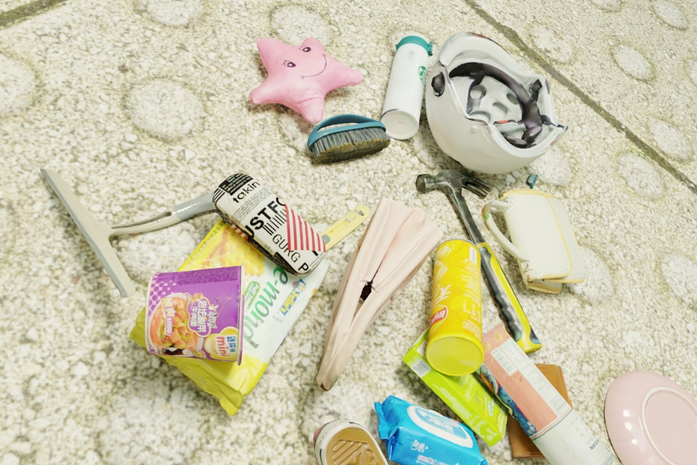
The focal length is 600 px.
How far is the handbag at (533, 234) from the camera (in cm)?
95.7
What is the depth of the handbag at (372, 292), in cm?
75.5
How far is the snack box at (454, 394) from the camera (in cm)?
80.3
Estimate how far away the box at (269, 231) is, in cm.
75.7
